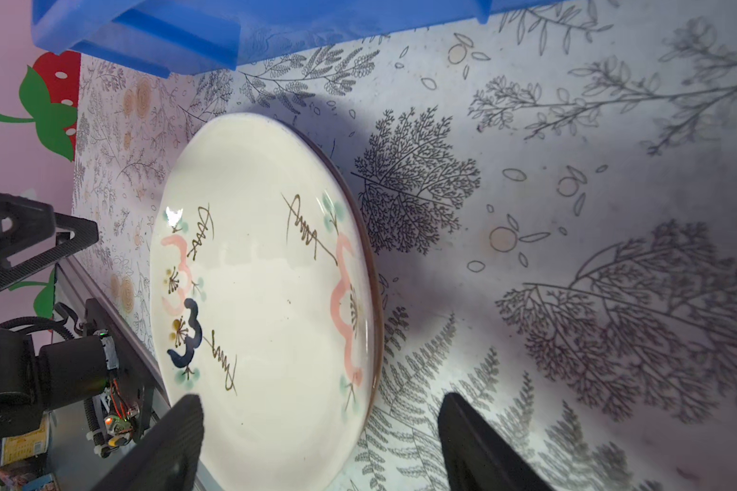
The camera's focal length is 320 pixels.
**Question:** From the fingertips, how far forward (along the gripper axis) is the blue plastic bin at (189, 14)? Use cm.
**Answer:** roughly 11.4 centimeters

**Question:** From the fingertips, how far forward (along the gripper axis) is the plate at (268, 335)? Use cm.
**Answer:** roughly 7.5 centimeters

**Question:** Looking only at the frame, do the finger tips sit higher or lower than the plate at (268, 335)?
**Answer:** lower

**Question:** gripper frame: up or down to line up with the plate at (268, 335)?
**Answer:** down

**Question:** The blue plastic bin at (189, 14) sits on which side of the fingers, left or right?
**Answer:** left

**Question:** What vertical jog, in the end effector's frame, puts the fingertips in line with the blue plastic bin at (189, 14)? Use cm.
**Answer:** up 10.5 centimeters

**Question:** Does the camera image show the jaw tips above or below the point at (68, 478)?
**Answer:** above

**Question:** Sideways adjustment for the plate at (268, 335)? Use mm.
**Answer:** left 28 millimeters

